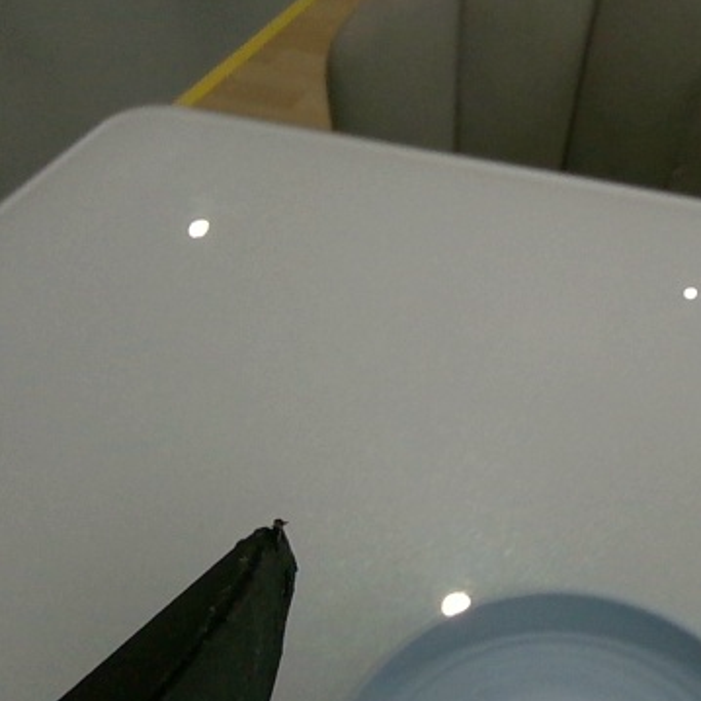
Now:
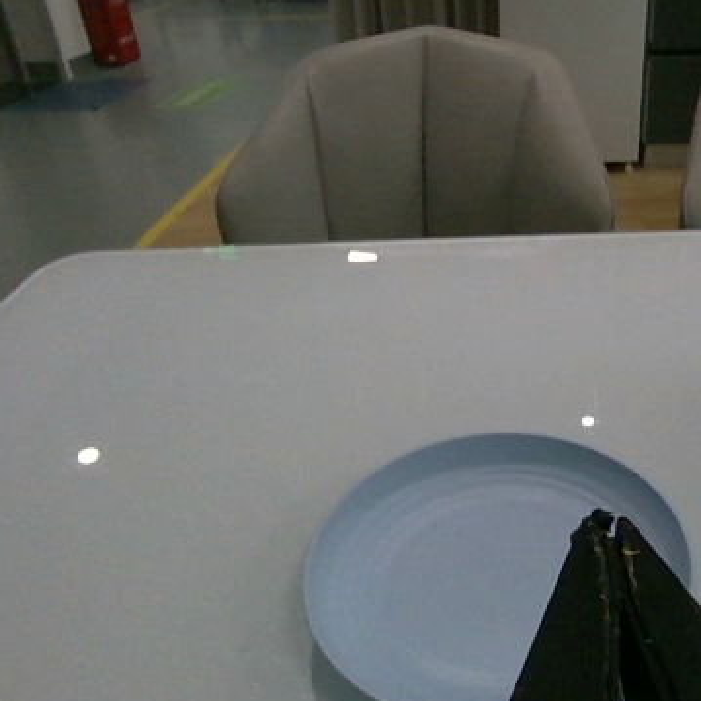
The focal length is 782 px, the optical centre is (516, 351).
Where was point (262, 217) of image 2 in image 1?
[377, 87]
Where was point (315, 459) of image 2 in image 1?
[357, 532]
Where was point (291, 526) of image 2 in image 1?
[303, 649]
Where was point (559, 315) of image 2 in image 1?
out of view
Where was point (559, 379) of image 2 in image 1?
[700, 466]
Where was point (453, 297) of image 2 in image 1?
[586, 280]
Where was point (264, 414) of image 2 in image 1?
[310, 430]
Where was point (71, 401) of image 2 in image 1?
[89, 342]
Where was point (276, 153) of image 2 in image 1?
[408, 5]
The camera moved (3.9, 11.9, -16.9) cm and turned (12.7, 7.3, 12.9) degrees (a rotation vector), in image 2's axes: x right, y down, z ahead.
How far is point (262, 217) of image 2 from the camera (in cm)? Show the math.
In image 1: (377, 87)
Lens distortion: small
Without the rotation = (377, 87) rotated by (-12.7, -7.3, -12.9) degrees = (244, 310)
Shift in y = 310 − 217 = 93 px
Pixels from centre = 310 − 351 = -41 px
Depth = (focal length × move down − pixels from centre × move ahead) / shift = (782 × 11.9 − (-41) × (-16.9)) / 93 = (9305.8 − 692.9) / 93 = 8612.9 / 93 = 92.6 cm
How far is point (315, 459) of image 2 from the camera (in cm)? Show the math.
In image 1: (357, 532)
Lens distortion: small
Without the rotation = (357, 532) rotated by (-12.7, -7.3, -12.9) degrees = (303, 785)
Shift in y = 785 − 459 = 326 px
Pixels from centre = 785 − 351 = 434 px
Depth = (focal length × move down − pixels from centre × move ahead) / shift = (782 × 11.9 − 434 × (-16.9)) / 326 = (9305.8 − (-7334.6)) / 326 = 16640.4 / 326 = 51.0 cm
